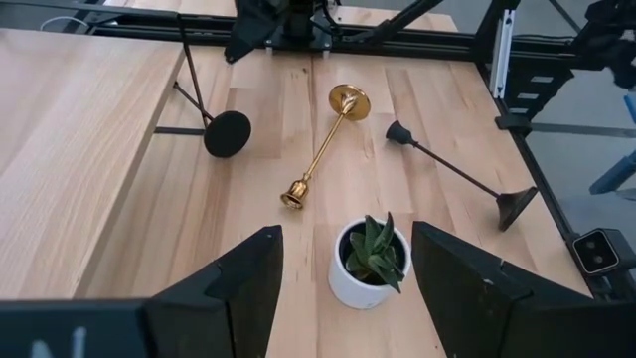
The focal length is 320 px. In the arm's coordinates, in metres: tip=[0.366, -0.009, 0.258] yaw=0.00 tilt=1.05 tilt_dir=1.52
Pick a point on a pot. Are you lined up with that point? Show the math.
Pot: pixel (370, 264)
Where the gripper would land, going straight down: below the picture
Offset right in the picture ≈ 0.049 m
Offset up in the picture ≈ 0.080 m
Picture right, in the arm's axes = (cos(yaw), sin(yaw)) = (cos(0.00), sin(0.00)) = (1.000, 0.000)
Picture up, in the arm's axes = (-sin(yaw), cos(yaw)) = (0.000, 1.000)
Move = offset right × picture right + offset up × picture up = 0.049 × (1.000, 0.000) + 0.080 × (0.000, 1.000) = (0.049, 0.080) m
Target = tip + move = (0.366, -0.009) + (0.049, 0.080) = (0.415, 0.071) m
Distance to move = √(0.049² + 0.080²) = 0.094 m
Lined up (within 0.02 m)? 0.094 ≥ 0.02, so no
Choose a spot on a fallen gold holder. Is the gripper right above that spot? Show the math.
Fallen gold holder: pixel (320, 149)
Where the gripper would land, going straight down: below the picture
Offset right in the picture ≈ 0.006 m
Offset up in the picture ≈ 0.273 m
Picture right, in the arm's axes = (cos(yaw), sin(yaw)) = (cos(0.00), sin(0.00)) = (1.000, 0.000)
Picture up, in the arm's axes = (-sin(yaw), cos(yaw)) = (0.000, 1.000)
Move = offset right × picture right + offset up × picture up = 0.006 × (1.000, 0.000) + 0.273 × (0.000, 1.000) = (0.006, 0.273) m
Target = tip + move = (0.366, -0.009) + (0.006, 0.273) = (0.372, 0.264) m
Distance to move = √(0.006² + 0.273²) = 0.273 m
Lined up (within 0.02 m)? 0.273 ≥ 0.02, so no
